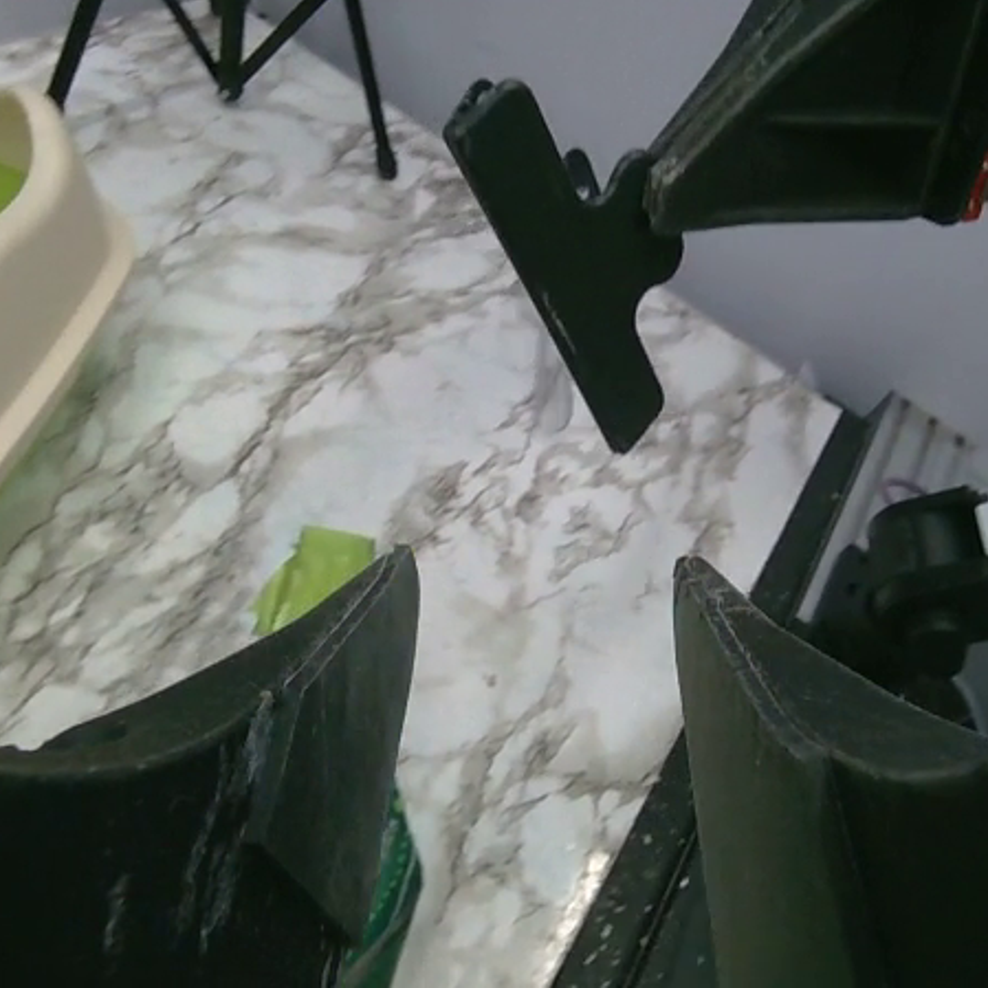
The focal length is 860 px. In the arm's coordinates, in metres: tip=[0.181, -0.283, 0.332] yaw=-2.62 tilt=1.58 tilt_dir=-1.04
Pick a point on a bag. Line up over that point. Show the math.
Bag: pixel (313, 575)
Where the gripper would land: (326, 955)
Error right in the picture ~ -0.040 m
Error up in the picture ~ 0.083 m
Picture right, in the arm's axes = (cos(yaw), sin(yaw)) = (cos(-2.62), sin(-2.62)) = (-0.867, -0.498)
Picture up, in the arm's axes = (-sin(yaw), cos(yaw)) = (0.498, -0.867)
Move = error right * picture right + error up * picture up = -0.040 * (-0.867, -0.498) + 0.083 * (0.498, -0.867) = (0.076, -0.052) m
Target = tip + move = (0.181, -0.283) + (0.076, -0.052) = (0.257, -0.335) m
Distance to move = sqrt(0.076**2 + (-0.052)**2) = 0.092 m
Lined up before moving (within 0.02 m)? 0.092 >= 0.02, so no
